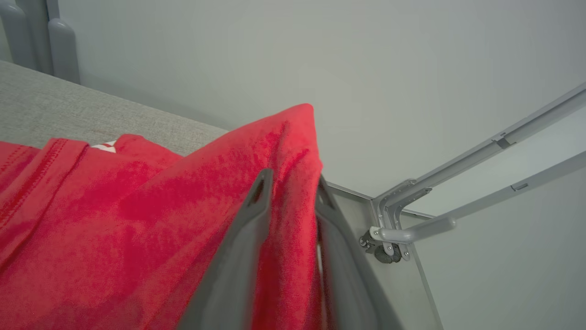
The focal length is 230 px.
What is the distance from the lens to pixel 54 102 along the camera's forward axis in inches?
7.15

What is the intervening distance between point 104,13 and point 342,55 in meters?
0.423

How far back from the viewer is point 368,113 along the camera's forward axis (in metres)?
0.523

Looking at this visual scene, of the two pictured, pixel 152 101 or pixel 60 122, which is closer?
pixel 60 122

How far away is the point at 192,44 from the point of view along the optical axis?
409mm

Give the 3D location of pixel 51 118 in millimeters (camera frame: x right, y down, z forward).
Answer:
(-195, -34, 171)

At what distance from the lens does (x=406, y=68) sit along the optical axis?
17.22 inches

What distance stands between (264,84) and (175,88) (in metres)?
0.196

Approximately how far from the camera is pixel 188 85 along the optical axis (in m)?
0.478

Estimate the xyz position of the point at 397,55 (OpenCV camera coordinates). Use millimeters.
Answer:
(202, -203, 424)

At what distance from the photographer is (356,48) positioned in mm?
428

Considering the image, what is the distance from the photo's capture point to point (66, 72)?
0.429 m

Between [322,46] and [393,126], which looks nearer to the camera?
[322,46]

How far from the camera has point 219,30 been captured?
393 millimetres

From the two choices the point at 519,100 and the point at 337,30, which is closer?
the point at 337,30

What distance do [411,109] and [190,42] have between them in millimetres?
478

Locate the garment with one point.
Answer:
(138,220)

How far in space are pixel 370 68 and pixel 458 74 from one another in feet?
0.563
